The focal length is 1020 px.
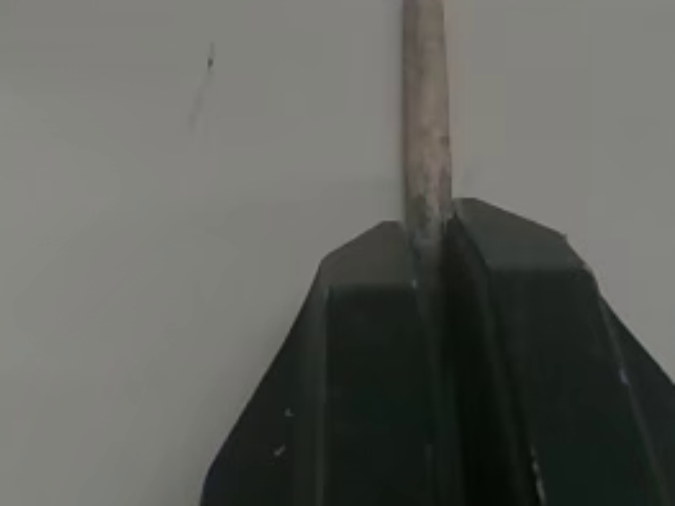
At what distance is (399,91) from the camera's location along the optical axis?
115mm

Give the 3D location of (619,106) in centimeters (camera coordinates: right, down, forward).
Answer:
(3.2, -1.7, 11.4)

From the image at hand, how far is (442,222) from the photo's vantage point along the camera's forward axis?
10.1 centimetres

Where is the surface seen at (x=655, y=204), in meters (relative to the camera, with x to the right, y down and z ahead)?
(0.034, -0.005, 0.107)

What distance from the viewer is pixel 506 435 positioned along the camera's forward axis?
0.218 feet

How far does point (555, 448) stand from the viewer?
6.4 centimetres

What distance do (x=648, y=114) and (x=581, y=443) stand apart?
6.0cm

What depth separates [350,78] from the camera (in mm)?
116

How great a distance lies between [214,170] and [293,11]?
2.5 centimetres

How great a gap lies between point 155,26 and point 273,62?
15 millimetres

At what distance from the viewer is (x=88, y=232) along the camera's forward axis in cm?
10.6

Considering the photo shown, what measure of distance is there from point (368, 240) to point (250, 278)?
0.019 meters

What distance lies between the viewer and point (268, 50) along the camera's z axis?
118 mm

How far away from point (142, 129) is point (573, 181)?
0.048 metres

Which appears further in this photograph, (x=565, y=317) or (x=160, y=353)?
(x=160, y=353)

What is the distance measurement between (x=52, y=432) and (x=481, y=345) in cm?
4.4

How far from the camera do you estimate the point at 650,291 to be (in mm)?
102

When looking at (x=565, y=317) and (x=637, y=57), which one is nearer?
(x=565, y=317)

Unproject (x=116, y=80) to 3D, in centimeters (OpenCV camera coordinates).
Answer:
(-2.6, -2.0, 11.5)

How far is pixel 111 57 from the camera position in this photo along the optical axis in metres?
0.117
